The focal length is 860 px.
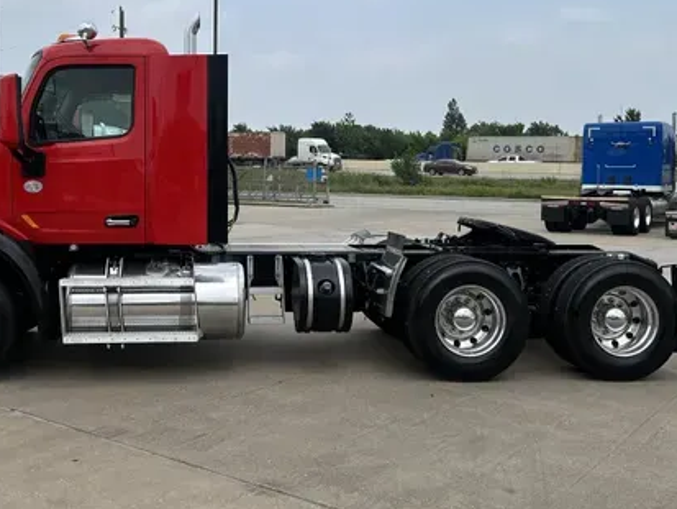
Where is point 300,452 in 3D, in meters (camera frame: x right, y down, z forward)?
(-0.23, 1.20, 5.33)

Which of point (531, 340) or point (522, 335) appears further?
point (531, 340)

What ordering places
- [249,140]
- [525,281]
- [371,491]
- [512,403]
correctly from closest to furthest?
[371,491] < [512,403] < [525,281] < [249,140]

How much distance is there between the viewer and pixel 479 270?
7053mm

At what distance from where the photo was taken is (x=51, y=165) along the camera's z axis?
21.9 ft

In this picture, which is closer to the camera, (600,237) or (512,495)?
(512,495)

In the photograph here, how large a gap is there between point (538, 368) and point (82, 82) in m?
4.59

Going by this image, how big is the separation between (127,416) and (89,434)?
46 centimetres

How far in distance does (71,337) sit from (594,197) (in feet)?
63.0

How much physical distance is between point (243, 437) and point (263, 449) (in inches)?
10.1

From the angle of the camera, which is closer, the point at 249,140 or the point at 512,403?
the point at 512,403

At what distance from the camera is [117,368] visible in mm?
7331

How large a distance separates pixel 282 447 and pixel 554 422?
198 cm

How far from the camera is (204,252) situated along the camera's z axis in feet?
24.1

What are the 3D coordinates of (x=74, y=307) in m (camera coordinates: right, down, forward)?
(-2.06, 0.42, 6.60)

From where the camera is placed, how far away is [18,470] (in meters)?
4.84

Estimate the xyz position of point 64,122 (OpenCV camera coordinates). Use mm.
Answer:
(-2189, -1054, 6708)

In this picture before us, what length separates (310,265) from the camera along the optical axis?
7.45 metres

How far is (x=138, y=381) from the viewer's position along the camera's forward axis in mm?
6918

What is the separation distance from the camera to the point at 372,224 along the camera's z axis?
81.7ft

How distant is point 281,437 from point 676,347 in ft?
12.3

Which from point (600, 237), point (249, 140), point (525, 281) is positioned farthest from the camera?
point (249, 140)

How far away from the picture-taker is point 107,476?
15.7 feet
